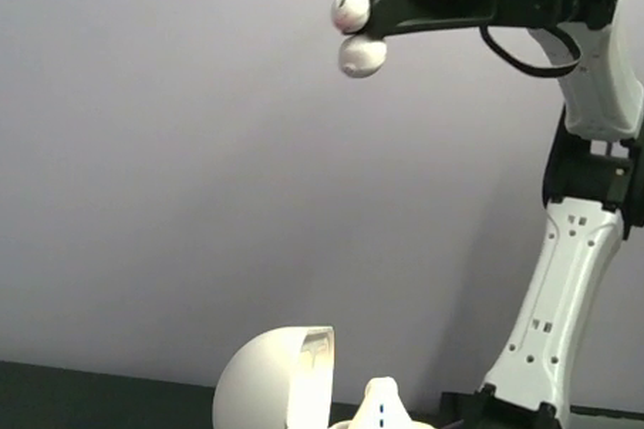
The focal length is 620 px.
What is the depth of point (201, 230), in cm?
78.8
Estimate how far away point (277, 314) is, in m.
0.789
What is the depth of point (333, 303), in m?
0.783
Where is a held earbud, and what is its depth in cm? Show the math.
Location: (360, 57)
Edges: (339, 56), (385, 56)
Apparent span = 385 - 339 = 46 px
Real span ~ 1.6 cm
Distance from the camera = focal length * real span / apparent span = 620 * 1.6 / 46 = 21.6 cm
